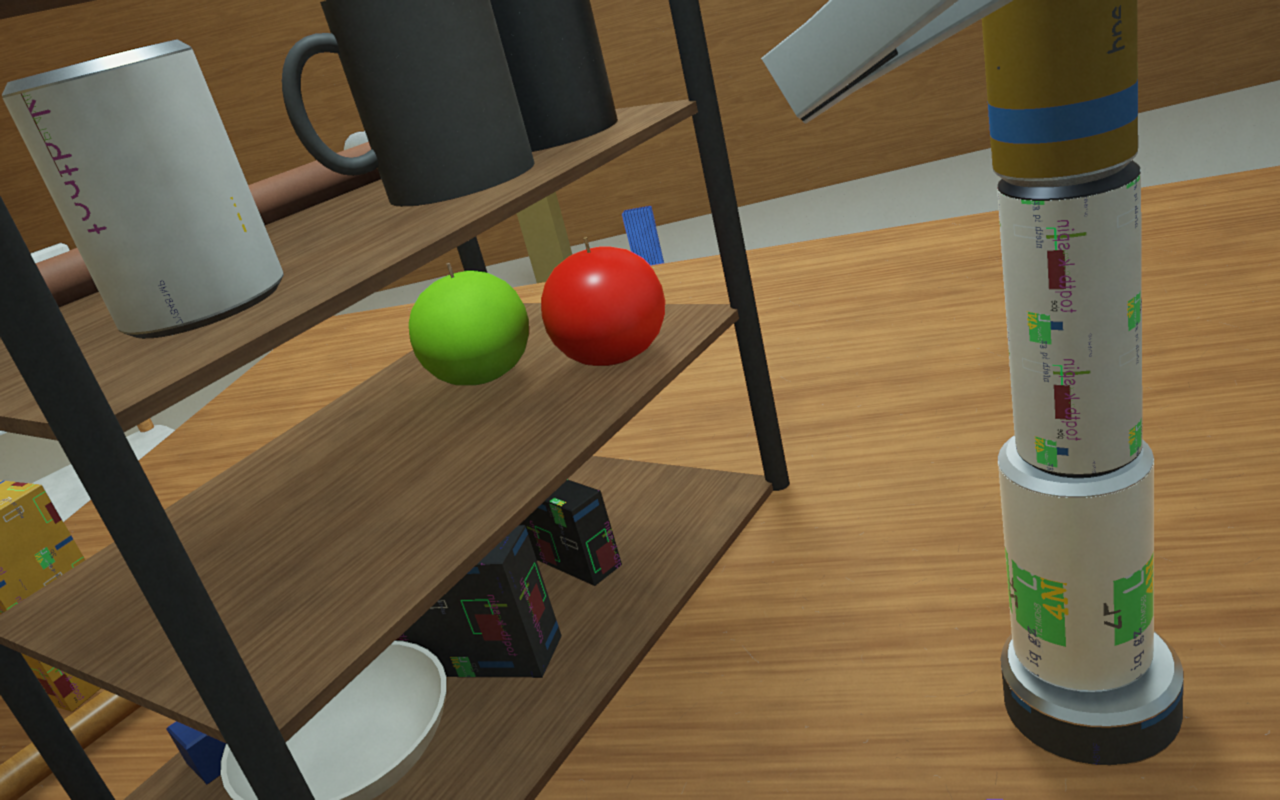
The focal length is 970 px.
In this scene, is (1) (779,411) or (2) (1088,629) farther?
(1) (779,411)

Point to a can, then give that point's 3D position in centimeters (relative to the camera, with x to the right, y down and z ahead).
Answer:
(148, 188), at (-19.5, -8.4, 38.6)

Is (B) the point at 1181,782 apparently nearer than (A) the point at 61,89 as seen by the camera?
No

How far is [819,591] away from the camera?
64.6 cm

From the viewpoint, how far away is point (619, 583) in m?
0.693

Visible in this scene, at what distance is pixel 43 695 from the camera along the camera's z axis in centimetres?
55.9

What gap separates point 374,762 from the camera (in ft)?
1.908

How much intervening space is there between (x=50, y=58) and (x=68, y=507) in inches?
112.99

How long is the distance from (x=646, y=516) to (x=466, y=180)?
33.0 cm

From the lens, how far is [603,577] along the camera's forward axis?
2.296 feet

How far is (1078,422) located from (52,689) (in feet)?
2.351

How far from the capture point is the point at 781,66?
0.294 m

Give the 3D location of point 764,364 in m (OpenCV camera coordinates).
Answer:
(0.093, -0.026, 0.722)

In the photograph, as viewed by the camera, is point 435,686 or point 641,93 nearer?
point 435,686

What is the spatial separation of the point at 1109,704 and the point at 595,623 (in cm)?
32.0

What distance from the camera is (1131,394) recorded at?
1.343 ft

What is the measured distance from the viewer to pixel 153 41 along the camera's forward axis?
374.9 cm

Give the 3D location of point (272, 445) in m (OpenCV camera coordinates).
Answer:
(-0.255, 0.032, 0.673)
